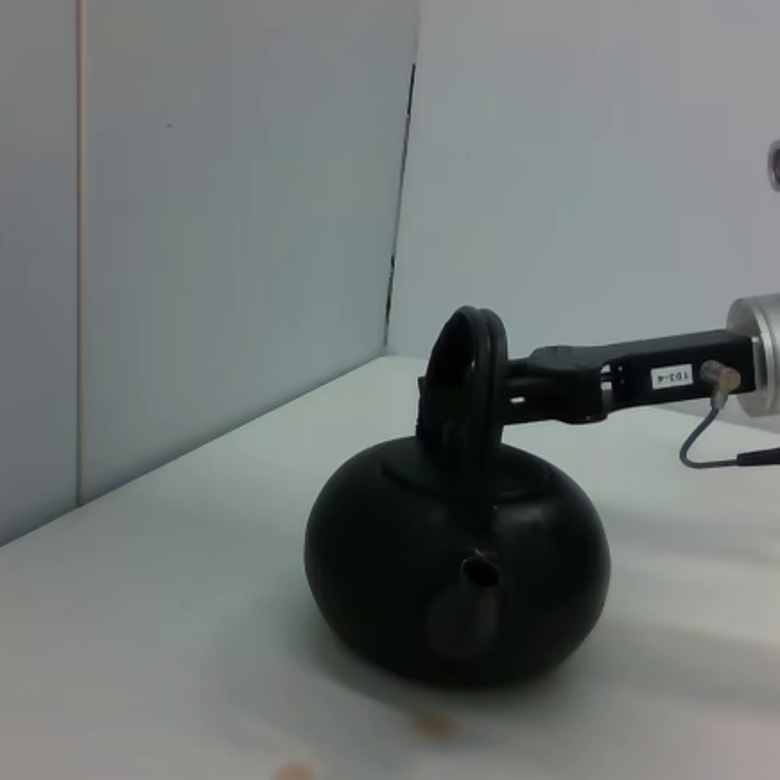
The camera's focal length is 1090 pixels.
Q: What's the spout at (x=461, y=615)'s width, in m? Leave out the unit.
A: 0.024
Q: Depth reading at the spout at (x=461, y=615), in m? Leave out the unit.
A: 0.425
